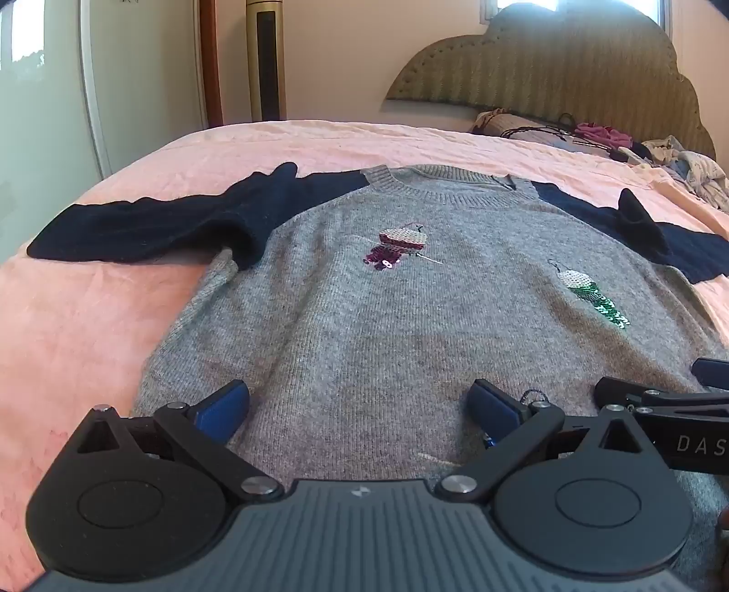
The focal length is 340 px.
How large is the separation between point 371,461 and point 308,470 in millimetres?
23

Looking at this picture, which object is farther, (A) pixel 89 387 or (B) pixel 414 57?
(B) pixel 414 57

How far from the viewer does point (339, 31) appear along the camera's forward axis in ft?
3.379

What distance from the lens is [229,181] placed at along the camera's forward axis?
34.2 cm

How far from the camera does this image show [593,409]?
130 mm

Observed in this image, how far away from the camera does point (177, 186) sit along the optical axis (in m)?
0.339

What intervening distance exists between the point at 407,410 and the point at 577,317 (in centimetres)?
12.4

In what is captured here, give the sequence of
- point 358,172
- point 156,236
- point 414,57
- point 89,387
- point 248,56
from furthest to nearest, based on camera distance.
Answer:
point 414,57
point 248,56
point 358,172
point 156,236
point 89,387

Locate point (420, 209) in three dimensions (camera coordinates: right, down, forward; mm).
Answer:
(53, -79, 282)

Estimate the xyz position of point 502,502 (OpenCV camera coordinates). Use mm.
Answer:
(26, 36, 49)

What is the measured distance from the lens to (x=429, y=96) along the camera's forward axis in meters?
1.169

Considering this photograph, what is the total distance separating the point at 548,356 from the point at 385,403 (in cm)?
9.1

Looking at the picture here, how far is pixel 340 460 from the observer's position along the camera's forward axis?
0.372 feet

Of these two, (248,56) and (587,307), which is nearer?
(587,307)

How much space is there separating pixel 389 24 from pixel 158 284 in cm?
136.7

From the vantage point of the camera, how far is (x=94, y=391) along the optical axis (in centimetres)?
13.1

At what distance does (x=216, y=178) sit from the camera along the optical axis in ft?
1.147

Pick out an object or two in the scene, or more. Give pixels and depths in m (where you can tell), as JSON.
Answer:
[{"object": "tall fan", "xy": [267, 58], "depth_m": 0.943}, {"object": "small grey knit sweater", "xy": [364, 318], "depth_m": 0.174}, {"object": "pink bedsheet", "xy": [67, 328], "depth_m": 0.163}, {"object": "white door", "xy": [54, 90]}, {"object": "padded headboard", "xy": [546, 68], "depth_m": 1.015}]
